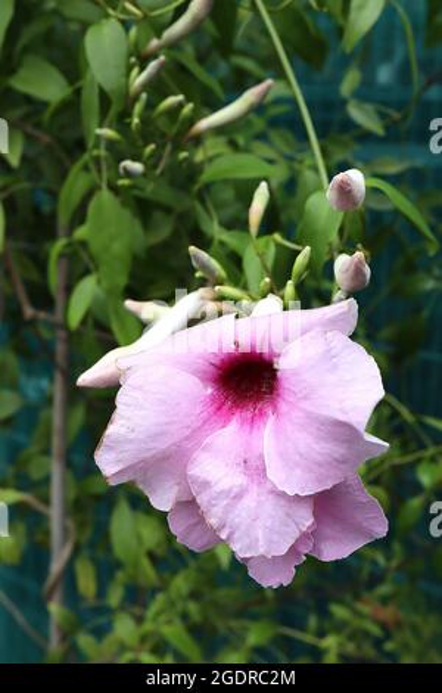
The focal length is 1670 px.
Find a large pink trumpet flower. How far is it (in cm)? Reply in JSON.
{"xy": [252, 438], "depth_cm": 36.3}
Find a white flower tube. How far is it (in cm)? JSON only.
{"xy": [146, 339], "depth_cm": 38.8}
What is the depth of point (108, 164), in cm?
48.7
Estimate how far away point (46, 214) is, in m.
0.606
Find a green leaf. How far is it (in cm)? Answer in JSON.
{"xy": [111, 239], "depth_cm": 47.2}
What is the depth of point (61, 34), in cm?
56.1
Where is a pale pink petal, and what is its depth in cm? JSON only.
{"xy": [155, 432], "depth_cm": 36.1}
